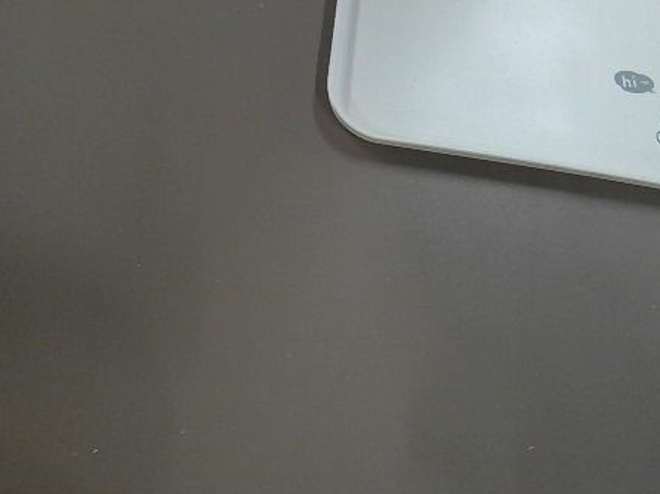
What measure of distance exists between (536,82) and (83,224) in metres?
0.290

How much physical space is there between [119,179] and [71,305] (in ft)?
0.244

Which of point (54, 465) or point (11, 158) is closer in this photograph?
point (54, 465)

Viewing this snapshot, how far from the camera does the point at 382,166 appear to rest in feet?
1.352

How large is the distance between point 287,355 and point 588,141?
0.771 ft

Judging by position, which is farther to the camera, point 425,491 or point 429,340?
point 429,340

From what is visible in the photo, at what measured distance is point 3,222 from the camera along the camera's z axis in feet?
1.218

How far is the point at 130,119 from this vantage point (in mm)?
400

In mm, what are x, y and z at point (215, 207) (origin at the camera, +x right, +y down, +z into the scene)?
(-64, -22, 390)

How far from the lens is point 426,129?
0.421 m

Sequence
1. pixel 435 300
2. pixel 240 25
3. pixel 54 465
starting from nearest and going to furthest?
pixel 54 465 < pixel 435 300 < pixel 240 25

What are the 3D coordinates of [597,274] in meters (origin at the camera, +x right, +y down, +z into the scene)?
(0.161, 0.016, 0.408)

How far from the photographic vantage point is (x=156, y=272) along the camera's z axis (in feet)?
1.225

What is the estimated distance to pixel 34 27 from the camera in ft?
1.347

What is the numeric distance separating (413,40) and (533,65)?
8.1 cm

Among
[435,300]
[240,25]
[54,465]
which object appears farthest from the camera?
[240,25]

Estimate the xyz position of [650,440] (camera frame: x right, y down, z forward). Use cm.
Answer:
(18.1, 10.9, 37.9)

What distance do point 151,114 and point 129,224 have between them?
0.222ft

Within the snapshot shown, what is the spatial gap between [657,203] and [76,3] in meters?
0.377

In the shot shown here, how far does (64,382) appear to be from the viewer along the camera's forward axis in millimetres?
349

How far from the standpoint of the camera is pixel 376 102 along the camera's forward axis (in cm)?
42.3

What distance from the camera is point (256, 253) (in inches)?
15.13

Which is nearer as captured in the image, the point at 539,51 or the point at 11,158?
the point at 11,158
